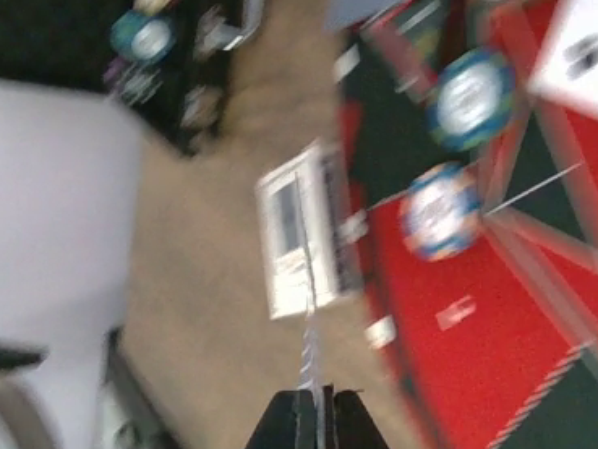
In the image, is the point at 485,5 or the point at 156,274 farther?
the point at 156,274

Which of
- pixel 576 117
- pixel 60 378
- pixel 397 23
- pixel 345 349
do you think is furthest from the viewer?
pixel 60 378

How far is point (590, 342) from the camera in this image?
0.23 m

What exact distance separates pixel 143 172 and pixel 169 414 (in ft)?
0.81

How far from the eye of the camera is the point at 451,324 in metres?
0.29

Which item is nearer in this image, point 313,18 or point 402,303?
point 402,303

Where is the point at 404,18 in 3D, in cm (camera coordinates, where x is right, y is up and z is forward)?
(5.3, 10.3, 31.0)

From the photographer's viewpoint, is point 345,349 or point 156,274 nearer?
point 345,349

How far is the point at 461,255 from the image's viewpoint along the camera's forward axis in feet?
0.94

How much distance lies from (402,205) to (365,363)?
93mm

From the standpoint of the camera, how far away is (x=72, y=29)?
629 mm

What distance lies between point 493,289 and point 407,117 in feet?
0.32

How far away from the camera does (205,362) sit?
539 millimetres

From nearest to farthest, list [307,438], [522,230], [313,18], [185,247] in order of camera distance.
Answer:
1. [307,438]
2. [522,230]
3. [313,18]
4. [185,247]

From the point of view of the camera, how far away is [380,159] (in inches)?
13.26

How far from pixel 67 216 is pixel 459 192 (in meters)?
0.56

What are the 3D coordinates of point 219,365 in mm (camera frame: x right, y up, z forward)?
(-64, -113, 514)

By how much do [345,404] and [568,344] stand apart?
0.18 meters

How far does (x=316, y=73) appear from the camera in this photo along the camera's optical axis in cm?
39.2

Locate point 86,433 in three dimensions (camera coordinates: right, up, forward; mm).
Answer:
(-273, -268, 824)

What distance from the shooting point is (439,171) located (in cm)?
28.5

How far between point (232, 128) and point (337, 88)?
0.14m

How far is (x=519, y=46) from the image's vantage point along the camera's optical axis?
10.15 inches
